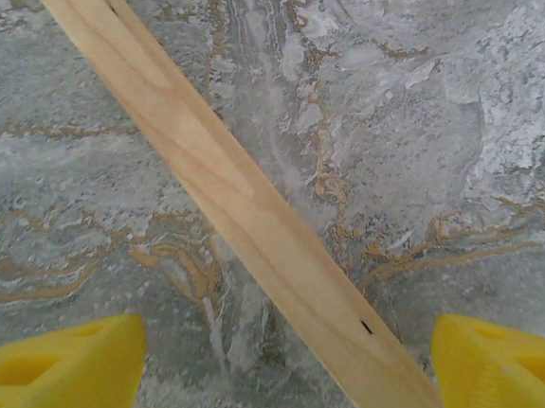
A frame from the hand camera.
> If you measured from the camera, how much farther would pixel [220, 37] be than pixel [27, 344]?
5.1 centimeters
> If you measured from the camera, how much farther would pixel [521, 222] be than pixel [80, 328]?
3.6 centimeters
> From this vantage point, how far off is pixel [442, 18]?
12.9 centimeters
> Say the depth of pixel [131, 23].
11.3 centimeters
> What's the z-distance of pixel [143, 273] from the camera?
11.4 centimeters
